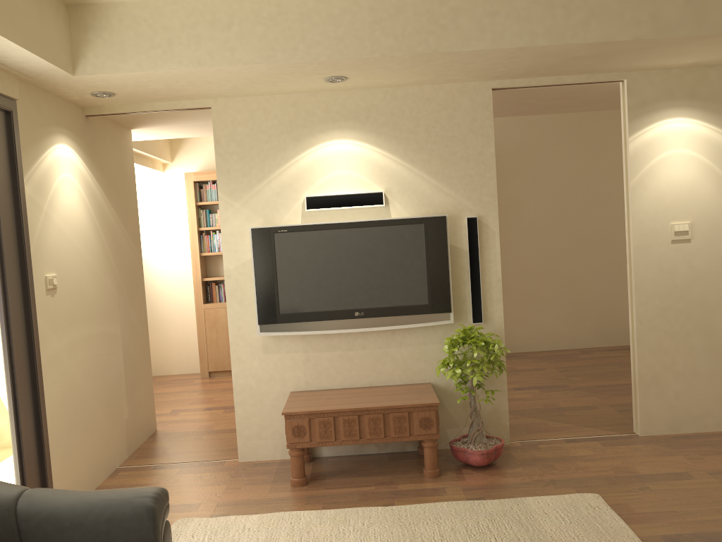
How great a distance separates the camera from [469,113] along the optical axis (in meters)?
4.39

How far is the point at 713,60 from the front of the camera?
4.20m

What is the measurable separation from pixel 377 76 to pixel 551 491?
2.78 metres

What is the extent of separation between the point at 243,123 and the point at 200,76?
65cm

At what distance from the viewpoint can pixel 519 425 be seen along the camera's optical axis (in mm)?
4960

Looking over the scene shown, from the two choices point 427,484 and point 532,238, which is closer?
point 427,484

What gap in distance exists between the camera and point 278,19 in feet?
11.7

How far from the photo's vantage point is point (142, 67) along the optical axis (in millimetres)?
3595

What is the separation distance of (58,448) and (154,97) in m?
2.32

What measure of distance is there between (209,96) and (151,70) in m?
0.72

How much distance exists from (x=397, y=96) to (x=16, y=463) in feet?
10.7

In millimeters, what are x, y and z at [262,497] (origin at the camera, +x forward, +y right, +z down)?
(3880, -610, 1407)

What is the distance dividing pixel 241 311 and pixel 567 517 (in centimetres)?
248

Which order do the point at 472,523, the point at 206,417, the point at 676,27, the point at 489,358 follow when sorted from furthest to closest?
the point at 206,417 > the point at 489,358 > the point at 676,27 > the point at 472,523

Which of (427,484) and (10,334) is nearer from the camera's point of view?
(10,334)

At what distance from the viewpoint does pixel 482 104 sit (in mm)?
4389

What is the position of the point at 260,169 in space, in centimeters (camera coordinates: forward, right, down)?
(441, -71, -71)

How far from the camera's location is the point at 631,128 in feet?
14.4

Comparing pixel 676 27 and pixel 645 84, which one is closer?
pixel 676 27

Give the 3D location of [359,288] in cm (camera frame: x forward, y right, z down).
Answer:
(435, -1, 12)

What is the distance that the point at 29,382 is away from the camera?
138 inches

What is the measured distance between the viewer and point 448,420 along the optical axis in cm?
452

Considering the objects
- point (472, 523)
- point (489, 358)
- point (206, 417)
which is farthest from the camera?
point (206, 417)
